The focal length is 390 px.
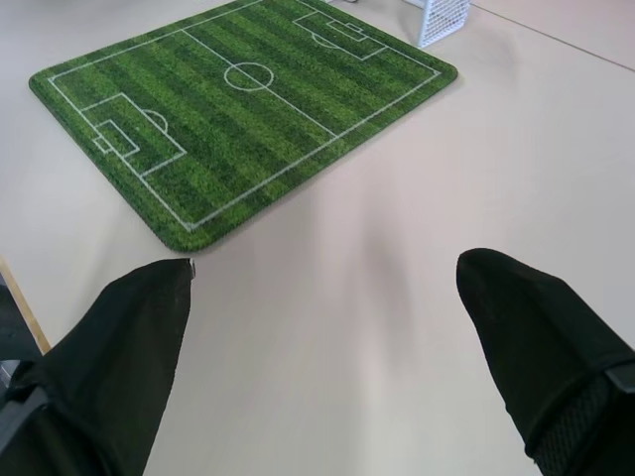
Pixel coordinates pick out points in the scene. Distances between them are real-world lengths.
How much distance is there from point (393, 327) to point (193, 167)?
140 mm

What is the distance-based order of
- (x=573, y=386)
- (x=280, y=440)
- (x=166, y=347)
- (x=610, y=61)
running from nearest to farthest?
1. (x=573, y=386)
2. (x=166, y=347)
3. (x=280, y=440)
4. (x=610, y=61)

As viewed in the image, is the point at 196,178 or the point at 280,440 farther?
the point at 196,178

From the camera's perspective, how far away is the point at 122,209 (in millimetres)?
205

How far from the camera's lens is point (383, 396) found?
14.9cm

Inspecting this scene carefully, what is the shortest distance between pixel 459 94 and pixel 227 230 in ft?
0.60

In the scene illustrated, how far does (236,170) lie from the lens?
22.1 centimetres

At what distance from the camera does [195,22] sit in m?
0.33

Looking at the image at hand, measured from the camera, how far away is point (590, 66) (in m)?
0.28

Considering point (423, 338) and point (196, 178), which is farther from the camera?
point (196, 178)

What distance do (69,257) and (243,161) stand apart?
3.99 inches

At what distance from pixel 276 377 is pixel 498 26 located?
328mm

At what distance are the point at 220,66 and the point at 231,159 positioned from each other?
10.2 centimetres

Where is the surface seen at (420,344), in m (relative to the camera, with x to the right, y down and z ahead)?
(0.044, 0.044, 0.160)

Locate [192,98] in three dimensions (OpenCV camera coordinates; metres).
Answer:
(-0.080, -0.093, 0.263)

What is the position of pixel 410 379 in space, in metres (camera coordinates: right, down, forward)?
(0.038, 0.055, 0.152)

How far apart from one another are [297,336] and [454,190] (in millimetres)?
116

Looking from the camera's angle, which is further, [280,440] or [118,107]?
[118,107]

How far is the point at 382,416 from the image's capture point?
5.68 inches

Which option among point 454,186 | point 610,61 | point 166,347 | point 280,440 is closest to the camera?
point 166,347

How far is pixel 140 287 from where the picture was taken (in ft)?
0.25

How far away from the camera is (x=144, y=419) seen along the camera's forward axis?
0.231ft

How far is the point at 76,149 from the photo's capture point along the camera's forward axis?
0.23 meters
